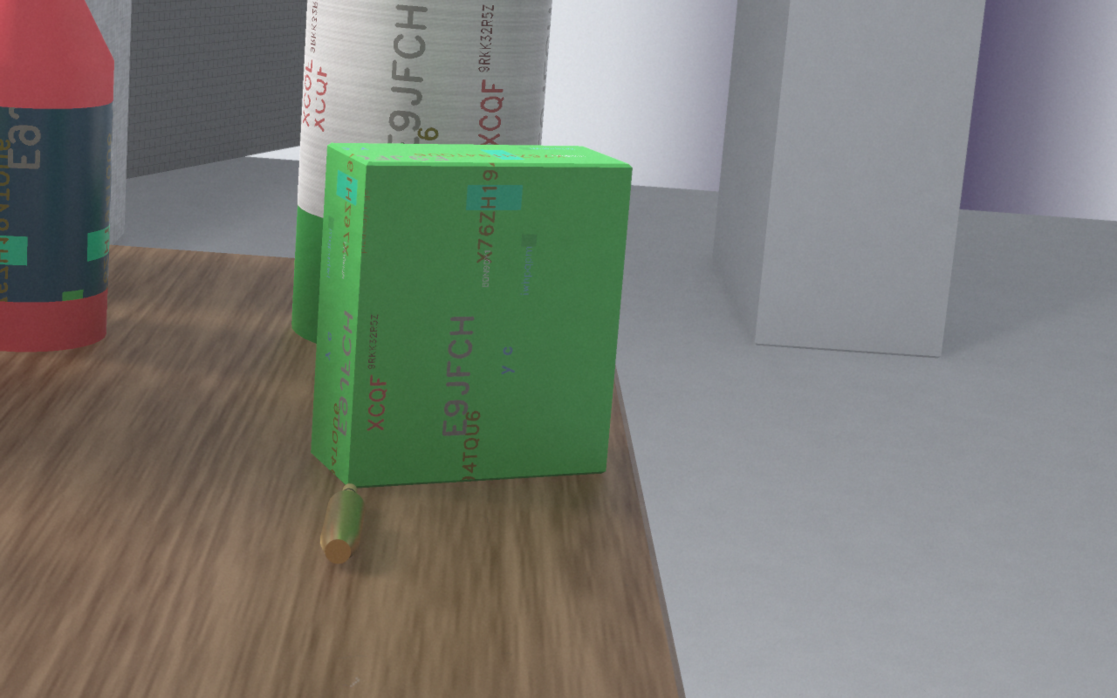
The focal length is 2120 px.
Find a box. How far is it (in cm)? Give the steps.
Location: (468, 311)
Endpoints: (462, 481), (480, 145)
Span in pixels = sqrt((480 - 462)**2 + (481 - 145)**2) = 336 px
Real span ~ 8.5 cm
Depth = focal length * real span / span in pixels = 2120 * 8.5 / 336 = 53.6 cm
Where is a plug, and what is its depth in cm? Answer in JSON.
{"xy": [343, 524], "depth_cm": 46.8}
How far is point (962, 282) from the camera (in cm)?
415.1
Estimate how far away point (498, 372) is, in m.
0.530
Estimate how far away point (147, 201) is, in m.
4.296
